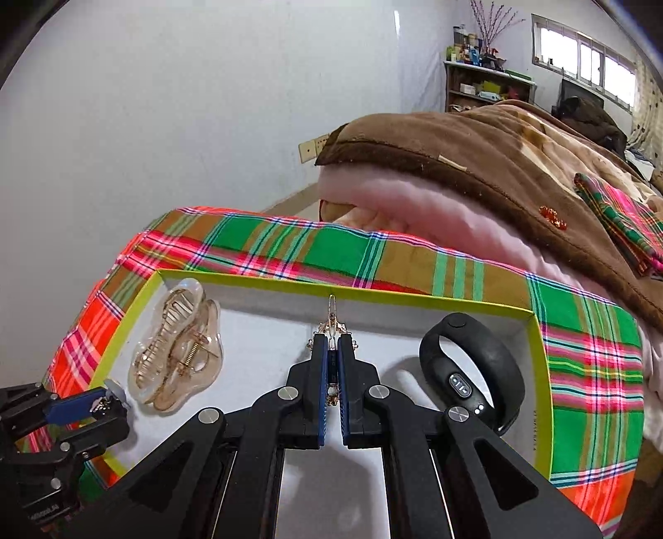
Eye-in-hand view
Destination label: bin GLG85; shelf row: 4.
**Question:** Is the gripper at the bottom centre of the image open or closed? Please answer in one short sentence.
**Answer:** The gripper is closed, or very nearly so.

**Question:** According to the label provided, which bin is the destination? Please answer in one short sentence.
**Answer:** The destination is bin GLG85.

**Question:** Camera-to-point x=540, y=208 range? No need to be exact.
**Answer:** 27 cm

**Question:** Distance of point x=490, y=358 from the lens? No need to be exact.
**Answer:** 8 cm

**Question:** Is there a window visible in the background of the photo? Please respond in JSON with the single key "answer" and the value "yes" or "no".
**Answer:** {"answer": "yes"}

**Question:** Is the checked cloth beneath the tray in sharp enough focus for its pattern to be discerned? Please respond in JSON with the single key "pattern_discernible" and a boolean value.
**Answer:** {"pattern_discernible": true}

